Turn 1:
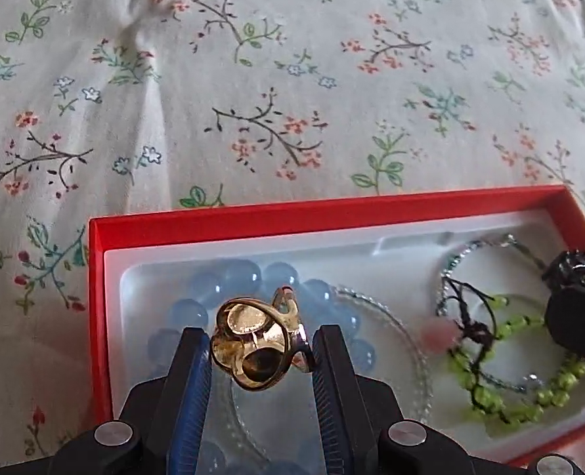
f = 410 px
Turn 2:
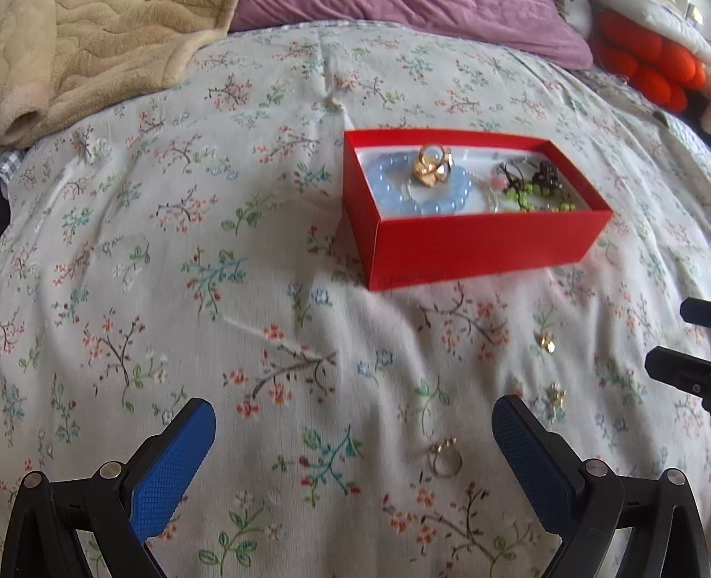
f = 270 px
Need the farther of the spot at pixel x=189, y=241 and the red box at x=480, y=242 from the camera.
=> The spot at pixel x=189, y=241
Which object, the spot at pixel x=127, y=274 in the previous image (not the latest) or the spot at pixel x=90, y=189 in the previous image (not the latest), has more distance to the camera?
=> The spot at pixel x=90, y=189 in the previous image (not the latest)
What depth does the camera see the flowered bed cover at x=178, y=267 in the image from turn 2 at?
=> About 0.196m
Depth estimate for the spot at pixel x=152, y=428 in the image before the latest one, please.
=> About 0.082m
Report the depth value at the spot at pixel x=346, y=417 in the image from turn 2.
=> About 0.156m
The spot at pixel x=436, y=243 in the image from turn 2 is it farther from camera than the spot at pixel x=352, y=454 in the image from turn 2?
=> Yes
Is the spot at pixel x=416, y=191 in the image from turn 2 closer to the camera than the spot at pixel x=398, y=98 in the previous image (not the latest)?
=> Yes
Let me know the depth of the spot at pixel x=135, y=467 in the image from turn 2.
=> About 0.062m
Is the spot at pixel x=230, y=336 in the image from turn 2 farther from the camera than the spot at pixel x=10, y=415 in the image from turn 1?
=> Yes
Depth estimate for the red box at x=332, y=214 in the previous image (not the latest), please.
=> About 0.152m
